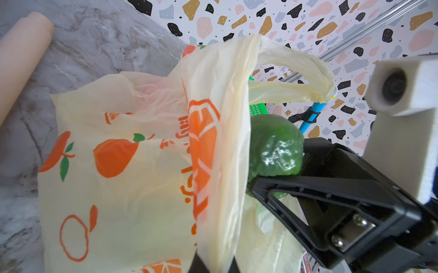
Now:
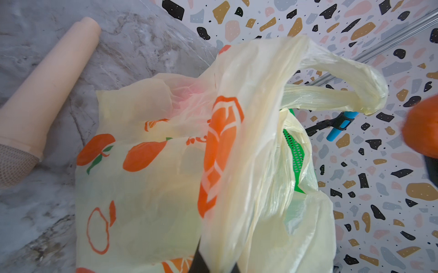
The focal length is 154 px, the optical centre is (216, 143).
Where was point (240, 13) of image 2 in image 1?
[210, 10]
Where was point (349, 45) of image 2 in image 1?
[316, 43]
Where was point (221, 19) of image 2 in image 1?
[192, 15]
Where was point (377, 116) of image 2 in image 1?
[341, 109]
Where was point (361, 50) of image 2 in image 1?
[327, 48]
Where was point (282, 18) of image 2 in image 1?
[252, 16]
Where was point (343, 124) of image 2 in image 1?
[312, 118]
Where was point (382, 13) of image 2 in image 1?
[342, 14]
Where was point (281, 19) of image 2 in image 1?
[251, 17]
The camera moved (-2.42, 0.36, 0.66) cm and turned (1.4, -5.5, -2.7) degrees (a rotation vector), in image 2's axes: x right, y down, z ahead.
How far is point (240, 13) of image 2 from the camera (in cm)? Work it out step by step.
In image 1: (210, 10)
Lens distortion: small, but non-square pixels can throw off triangulation
Estimated depth ≈ 43.3 cm
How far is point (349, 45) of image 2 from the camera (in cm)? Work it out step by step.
In image 1: (316, 43)
Lens distortion: small, but non-square pixels can throw off triangulation
Estimated depth ≈ 57.7 cm
